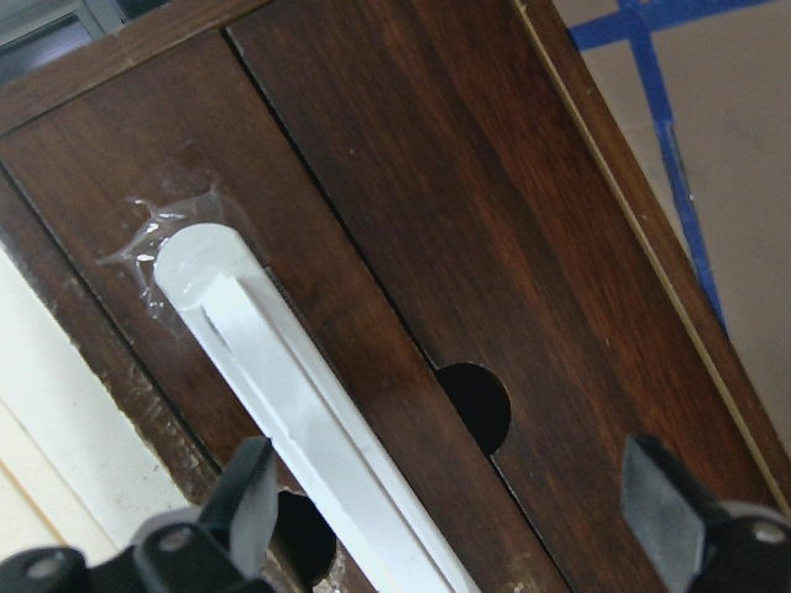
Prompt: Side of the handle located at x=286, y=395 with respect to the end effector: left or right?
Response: left

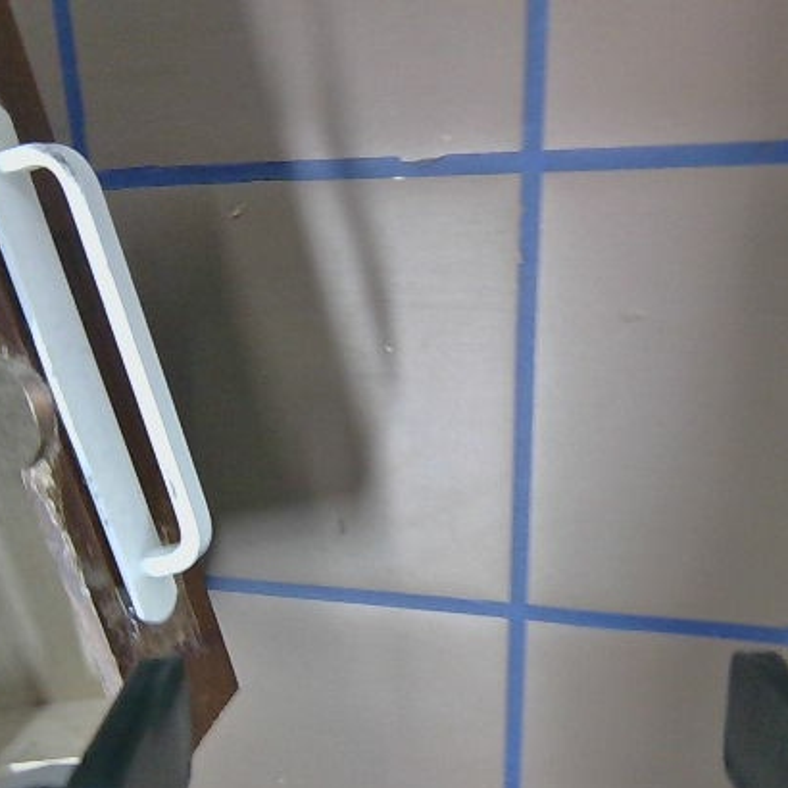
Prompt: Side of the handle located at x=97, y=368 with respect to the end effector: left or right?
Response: left

